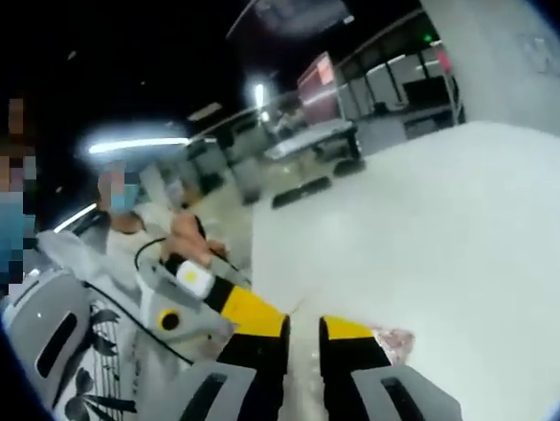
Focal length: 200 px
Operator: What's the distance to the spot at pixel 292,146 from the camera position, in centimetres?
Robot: 59.1cm.
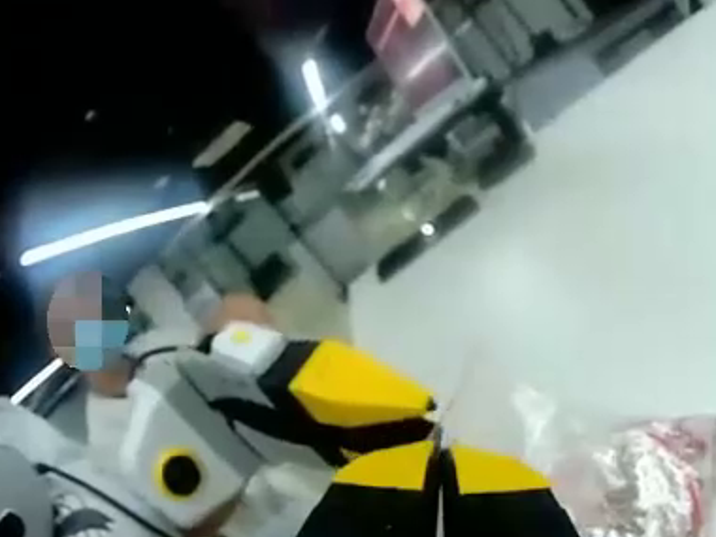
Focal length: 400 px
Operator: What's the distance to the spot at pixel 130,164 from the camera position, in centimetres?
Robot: 322.1cm.
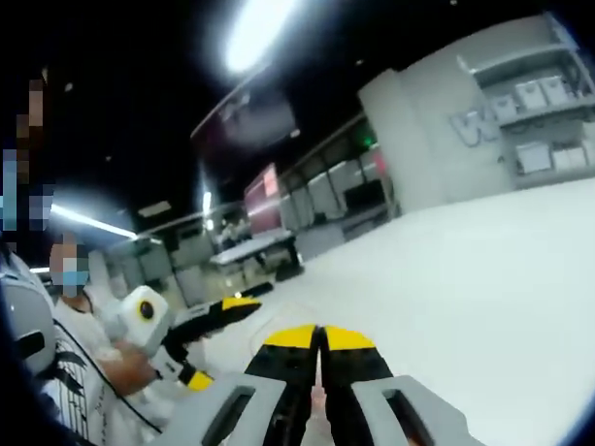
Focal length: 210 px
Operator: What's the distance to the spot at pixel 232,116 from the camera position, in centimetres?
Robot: 72.1cm.
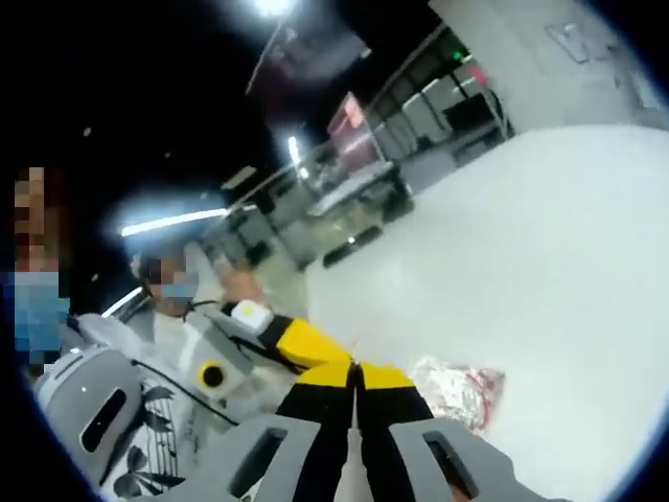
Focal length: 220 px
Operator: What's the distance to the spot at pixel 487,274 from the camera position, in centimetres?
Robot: 21.5cm.
